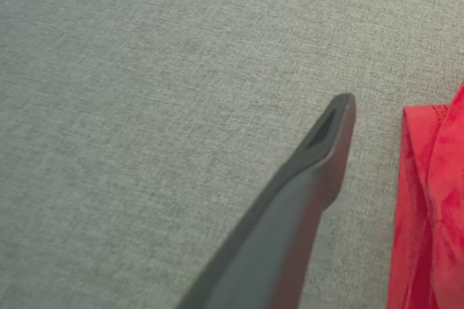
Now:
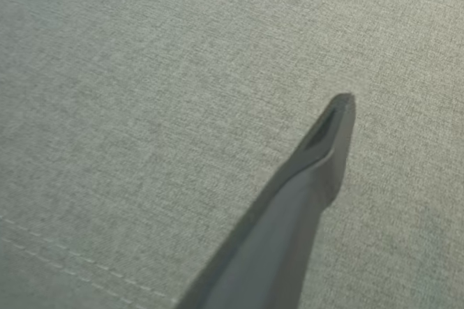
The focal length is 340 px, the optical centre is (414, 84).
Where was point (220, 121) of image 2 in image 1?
[91, 229]
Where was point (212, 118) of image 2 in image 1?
[82, 227]
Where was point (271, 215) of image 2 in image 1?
on the gripper
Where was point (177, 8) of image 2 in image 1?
[44, 79]
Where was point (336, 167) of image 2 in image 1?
on the gripper
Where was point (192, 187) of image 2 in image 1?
out of view
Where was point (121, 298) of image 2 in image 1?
out of view
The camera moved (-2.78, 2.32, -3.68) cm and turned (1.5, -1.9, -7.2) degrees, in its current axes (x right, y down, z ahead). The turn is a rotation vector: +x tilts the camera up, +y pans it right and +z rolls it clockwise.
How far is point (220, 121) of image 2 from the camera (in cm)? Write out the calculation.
In image 1: (91, 229)
Lens distortion: too large to triangulate
Estimated depth ≈ 15.3 cm
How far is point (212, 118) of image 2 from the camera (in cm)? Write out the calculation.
In image 1: (82, 227)
Lens distortion: too large to triangulate
Estimated depth ≈ 15.3 cm
